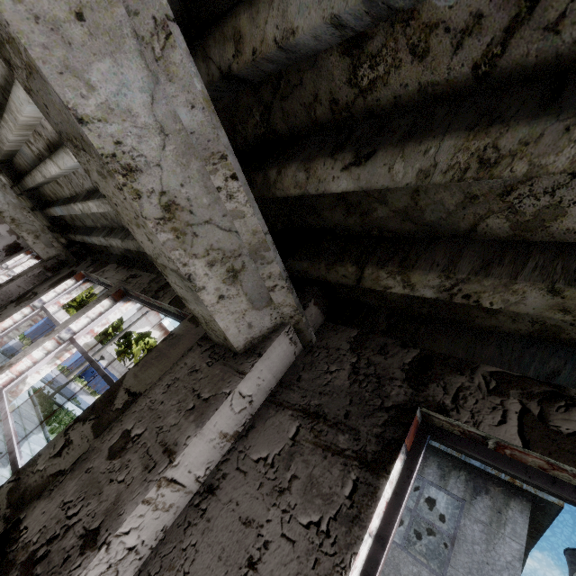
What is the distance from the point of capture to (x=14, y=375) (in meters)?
3.11

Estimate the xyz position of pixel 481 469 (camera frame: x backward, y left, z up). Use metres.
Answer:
(-8.70, -5.86, -5.48)

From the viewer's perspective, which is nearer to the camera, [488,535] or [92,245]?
[92,245]

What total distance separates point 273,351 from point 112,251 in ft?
14.9

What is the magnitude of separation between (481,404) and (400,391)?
32cm

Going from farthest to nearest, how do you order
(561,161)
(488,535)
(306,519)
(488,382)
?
(488,535) → (488,382) → (306,519) → (561,161)

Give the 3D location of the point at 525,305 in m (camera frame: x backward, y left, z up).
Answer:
(-1.04, -0.86, -0.06)

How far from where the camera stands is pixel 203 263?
1.33m

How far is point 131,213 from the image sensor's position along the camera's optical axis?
120 cm

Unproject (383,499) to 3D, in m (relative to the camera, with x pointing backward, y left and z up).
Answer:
(-1.12, -0.37, -0.82)

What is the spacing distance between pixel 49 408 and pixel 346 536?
18205 mm

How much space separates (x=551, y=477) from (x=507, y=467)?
0.13 m

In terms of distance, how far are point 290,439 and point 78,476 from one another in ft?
3.35

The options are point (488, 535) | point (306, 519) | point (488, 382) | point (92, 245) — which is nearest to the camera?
point (306, 519)

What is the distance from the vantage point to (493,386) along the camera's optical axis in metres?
1.26

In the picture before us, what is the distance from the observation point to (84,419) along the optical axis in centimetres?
203

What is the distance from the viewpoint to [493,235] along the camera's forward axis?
43.8 inches

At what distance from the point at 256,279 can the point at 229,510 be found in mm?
1042

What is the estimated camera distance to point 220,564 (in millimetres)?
1111

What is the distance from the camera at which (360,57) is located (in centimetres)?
99

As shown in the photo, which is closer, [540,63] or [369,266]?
[540,63]

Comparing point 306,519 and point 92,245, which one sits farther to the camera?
point 92,245

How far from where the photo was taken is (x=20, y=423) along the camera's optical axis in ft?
35.5
